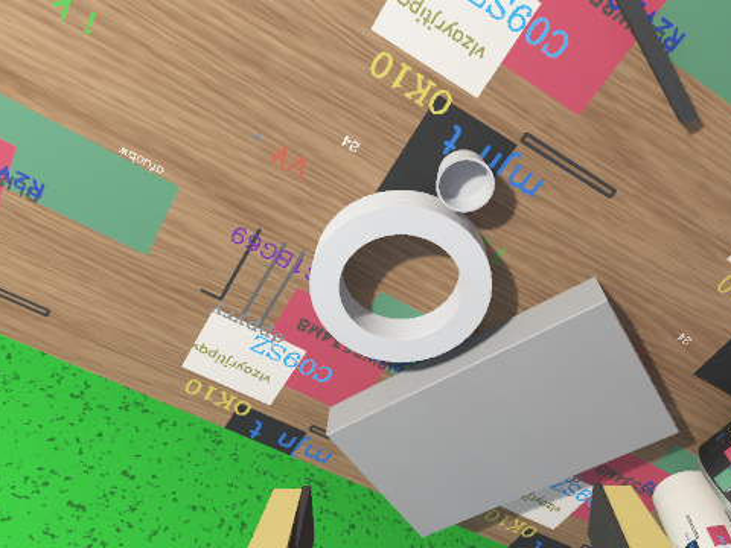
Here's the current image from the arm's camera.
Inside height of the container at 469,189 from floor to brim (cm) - 1.4 centimeters
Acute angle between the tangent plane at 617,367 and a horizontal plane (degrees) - 0°
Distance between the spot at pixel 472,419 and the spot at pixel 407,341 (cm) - 7.7 centimeters
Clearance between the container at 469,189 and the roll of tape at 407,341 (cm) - 0.4 centimeters
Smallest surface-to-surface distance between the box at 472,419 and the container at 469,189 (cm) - 9.1 centimeters
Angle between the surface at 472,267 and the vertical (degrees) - 90°
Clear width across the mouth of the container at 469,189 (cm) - 3.0 centimeters
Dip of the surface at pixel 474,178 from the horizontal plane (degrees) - 1°
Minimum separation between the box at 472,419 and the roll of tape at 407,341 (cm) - 1.4 centimeters
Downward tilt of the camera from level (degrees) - 60°
